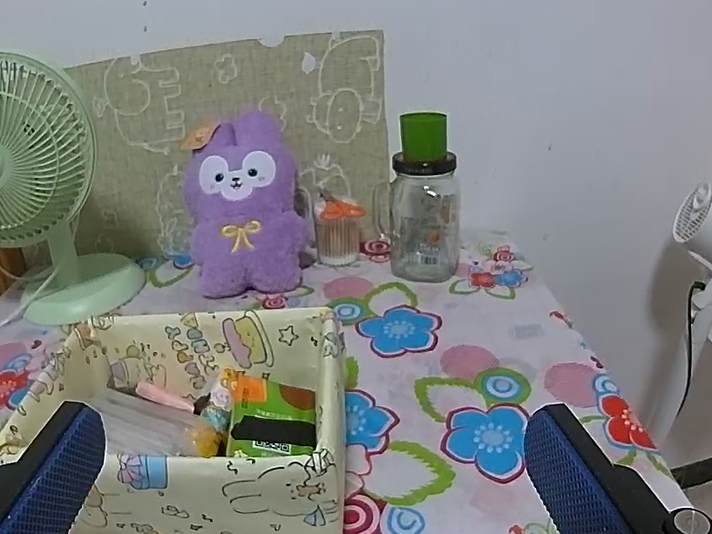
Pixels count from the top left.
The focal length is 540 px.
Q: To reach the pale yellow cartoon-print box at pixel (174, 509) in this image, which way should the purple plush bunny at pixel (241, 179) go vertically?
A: down
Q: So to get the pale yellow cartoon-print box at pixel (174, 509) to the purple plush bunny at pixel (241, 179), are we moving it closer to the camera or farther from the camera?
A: farther
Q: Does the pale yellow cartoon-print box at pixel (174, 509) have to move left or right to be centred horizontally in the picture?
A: right
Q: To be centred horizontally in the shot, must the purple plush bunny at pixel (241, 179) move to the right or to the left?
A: right
